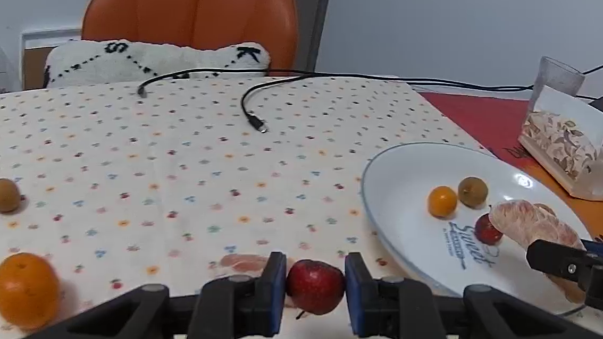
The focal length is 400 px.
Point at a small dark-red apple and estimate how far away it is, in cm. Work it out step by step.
Pixel: (315, 284)
Edges: (305, 310), (324, 262)
Size in pixels = √((324 - 305)² + (310 - 262)²) = 52 px
Actual size ≈ 1.8 cm
Distance from the camera = focal length × actual size / size in pixels = 400 × 1.8 / 52 = 13.8 cm
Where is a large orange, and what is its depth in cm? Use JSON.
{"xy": [25, 286], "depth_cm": 15.3}
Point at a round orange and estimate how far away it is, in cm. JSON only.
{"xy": [442, 197], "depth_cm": 31.2}
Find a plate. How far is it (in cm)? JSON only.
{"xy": [442, 250], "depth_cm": 28.6}
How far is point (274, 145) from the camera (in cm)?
38.1
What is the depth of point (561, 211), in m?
0.310
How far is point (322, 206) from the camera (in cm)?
31.4
